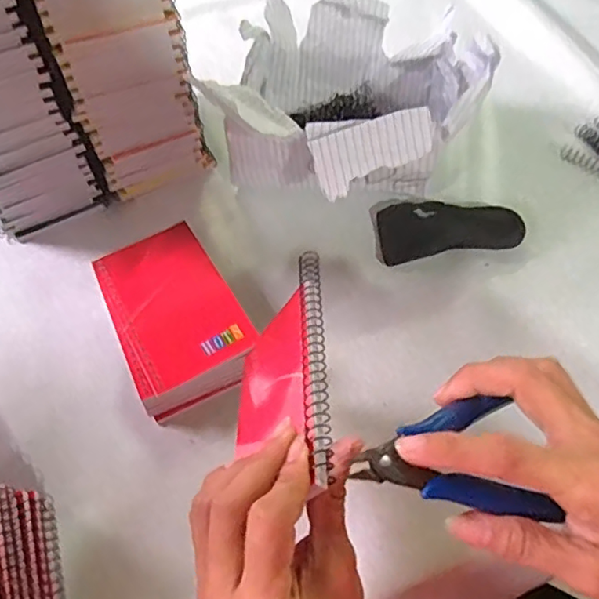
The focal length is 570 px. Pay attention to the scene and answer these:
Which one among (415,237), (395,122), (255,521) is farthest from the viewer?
(415,237)

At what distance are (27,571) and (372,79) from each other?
47.8 cm

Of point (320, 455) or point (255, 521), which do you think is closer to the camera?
point (255, 521)

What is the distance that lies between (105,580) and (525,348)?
13.24 inches

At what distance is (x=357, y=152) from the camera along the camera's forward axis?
0.414 m

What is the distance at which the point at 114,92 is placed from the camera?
434 mm

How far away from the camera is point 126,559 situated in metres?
0.363

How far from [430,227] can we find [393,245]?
0.122 ft

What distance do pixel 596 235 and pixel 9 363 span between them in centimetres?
49.0

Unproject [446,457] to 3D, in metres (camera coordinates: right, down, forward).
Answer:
(0.062, 0.067, 0.239)

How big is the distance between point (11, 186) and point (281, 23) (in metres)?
0.282

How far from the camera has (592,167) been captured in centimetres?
52.2

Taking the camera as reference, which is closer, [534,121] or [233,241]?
[233,241]

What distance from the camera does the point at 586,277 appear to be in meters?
0.464

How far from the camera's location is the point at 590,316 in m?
0.447

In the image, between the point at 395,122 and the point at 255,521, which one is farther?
the point at 395,122

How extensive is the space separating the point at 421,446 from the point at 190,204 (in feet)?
1.157

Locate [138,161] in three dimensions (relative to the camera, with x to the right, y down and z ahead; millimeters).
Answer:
(-142, -121, 499)

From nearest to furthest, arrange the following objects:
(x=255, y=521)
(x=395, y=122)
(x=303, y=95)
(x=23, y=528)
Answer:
(x=255, y=521) → (x=23, y=528) → (x=395, y=122) → (x=303, y=95)

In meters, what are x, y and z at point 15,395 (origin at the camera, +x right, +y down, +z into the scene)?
(-0.213, 0.072, 0.424)

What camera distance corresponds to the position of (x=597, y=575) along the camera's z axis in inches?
9.03

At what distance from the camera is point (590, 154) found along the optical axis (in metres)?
0.527

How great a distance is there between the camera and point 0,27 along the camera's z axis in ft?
1.219
